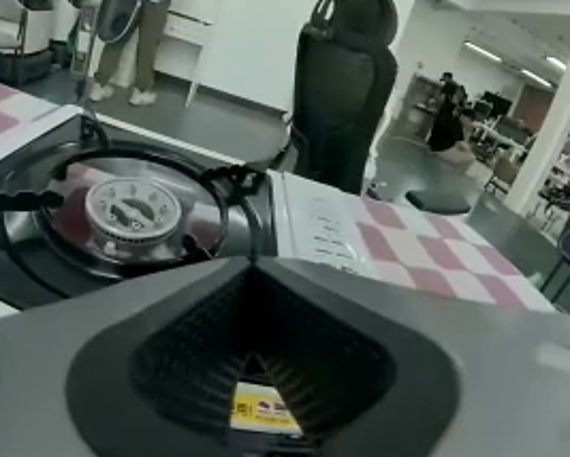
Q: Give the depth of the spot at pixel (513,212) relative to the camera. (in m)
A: 3.73
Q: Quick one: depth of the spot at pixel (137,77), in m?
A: 2.17
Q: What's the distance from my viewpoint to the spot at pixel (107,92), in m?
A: 2.16
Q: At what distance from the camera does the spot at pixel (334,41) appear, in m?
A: 0.72
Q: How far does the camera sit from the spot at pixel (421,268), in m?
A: 0.46
